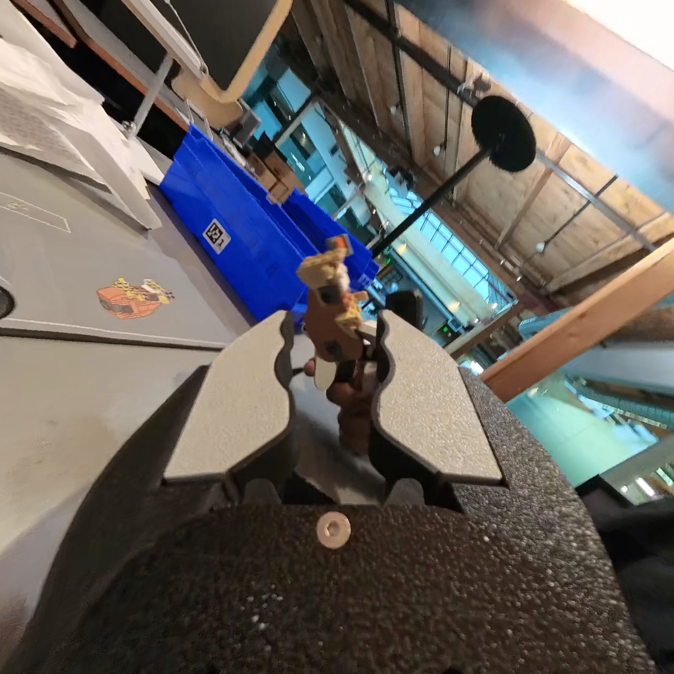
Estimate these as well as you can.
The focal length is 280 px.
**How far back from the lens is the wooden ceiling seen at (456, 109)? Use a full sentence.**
The distance between the lens and the wooden ceiling seen at (456, 109) is 3892 mm.

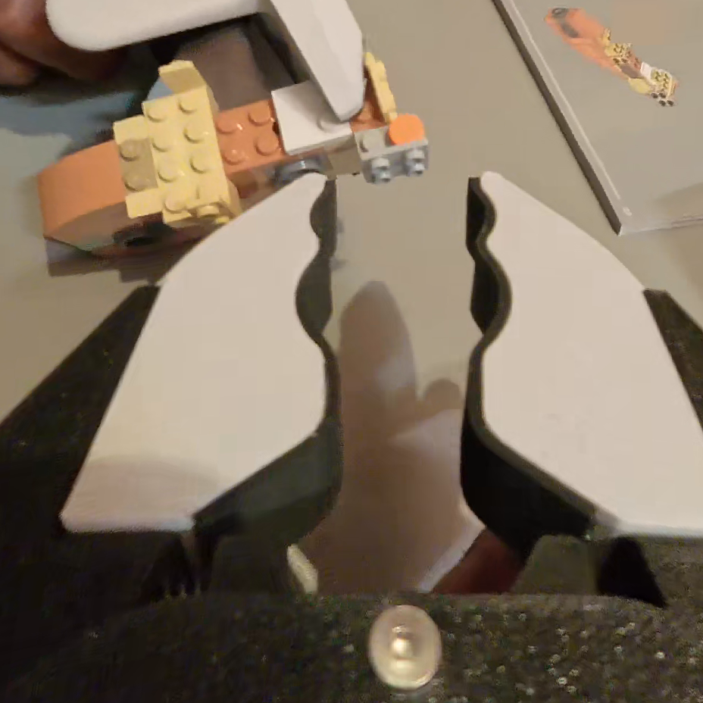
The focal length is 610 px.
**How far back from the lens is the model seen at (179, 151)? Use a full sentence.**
The distance between the lens and the model seen at (179, 151) is 140 mm.

